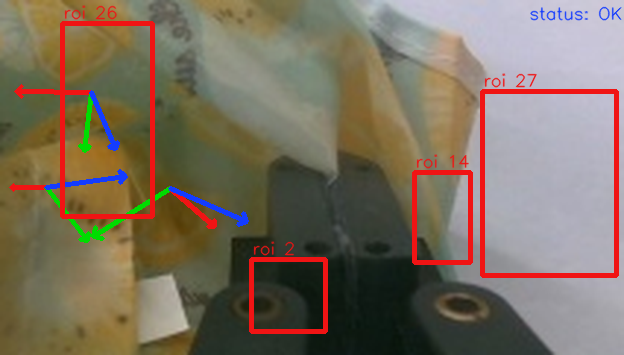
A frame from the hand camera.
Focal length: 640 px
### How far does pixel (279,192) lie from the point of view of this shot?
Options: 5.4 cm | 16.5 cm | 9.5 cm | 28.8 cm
9.5 cm

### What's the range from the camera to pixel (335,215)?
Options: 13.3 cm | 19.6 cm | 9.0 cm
9.0 cm

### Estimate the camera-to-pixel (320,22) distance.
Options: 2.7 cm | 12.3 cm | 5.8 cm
12.3 cm

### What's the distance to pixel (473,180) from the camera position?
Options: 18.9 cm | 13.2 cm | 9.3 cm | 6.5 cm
18.9 cm

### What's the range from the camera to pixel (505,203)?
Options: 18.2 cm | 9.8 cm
18.2 cm

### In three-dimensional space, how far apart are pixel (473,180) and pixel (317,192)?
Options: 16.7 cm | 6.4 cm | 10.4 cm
10.4 cm

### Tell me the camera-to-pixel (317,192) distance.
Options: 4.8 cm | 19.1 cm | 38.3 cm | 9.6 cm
9.6 cm

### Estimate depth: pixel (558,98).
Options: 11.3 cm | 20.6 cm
20.6 cm

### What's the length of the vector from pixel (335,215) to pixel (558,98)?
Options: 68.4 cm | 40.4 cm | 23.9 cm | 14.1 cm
14.1 cm

